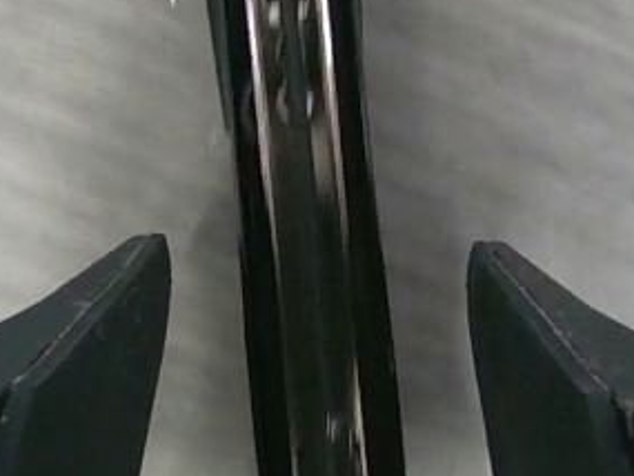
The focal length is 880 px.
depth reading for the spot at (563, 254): 16.8 cm
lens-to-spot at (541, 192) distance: 16.7 cm
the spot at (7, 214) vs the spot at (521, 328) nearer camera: The spot at (521, 328)
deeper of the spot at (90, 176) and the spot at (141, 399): The spot at (90, 176)
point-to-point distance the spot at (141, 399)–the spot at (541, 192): 8.4 cm
